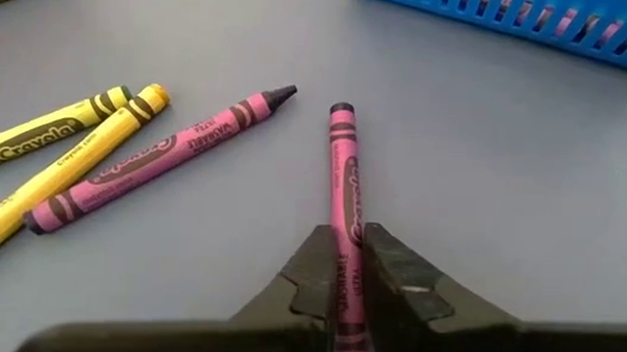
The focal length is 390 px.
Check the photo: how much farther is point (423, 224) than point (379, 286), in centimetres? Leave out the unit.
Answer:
2.6
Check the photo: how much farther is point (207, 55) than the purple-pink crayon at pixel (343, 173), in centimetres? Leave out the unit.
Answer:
3.6
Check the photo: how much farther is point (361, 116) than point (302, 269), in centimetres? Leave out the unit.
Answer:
5.6
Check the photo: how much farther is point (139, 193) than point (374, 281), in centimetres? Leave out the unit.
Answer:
3.2
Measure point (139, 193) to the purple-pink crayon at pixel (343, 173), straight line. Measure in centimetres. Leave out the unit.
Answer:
6.4
